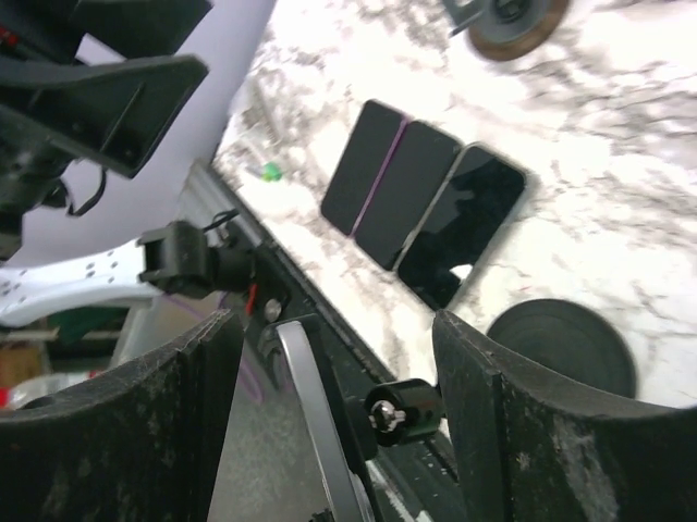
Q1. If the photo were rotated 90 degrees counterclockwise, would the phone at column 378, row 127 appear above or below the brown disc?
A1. Below.

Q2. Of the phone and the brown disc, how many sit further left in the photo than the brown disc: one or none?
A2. One.

